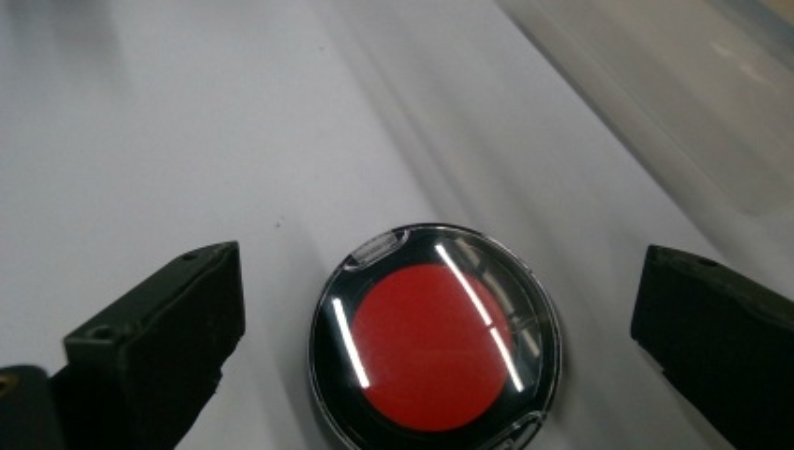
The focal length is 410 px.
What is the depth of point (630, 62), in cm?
14.2
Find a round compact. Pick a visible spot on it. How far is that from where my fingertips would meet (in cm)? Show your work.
Where the fingertips would meet: pixel (428, 248), depth ≈ 11.2 cm
Round compact: pixel (433, 342), depth ≈ 10.1 cm
Forward = object depth - fingertip depth = 10.1 - 11.2 = -1.1 cm
Right of the fingertips ≈ 0.0 cm
Down from the fingertips ≈ 2.2 cm
Total distance = √(forward² + right² + down²) = √((-1.1)² + 0.0² + 2.2²) = 2.5 cm
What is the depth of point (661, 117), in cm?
13.2
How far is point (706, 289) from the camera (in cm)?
6.9
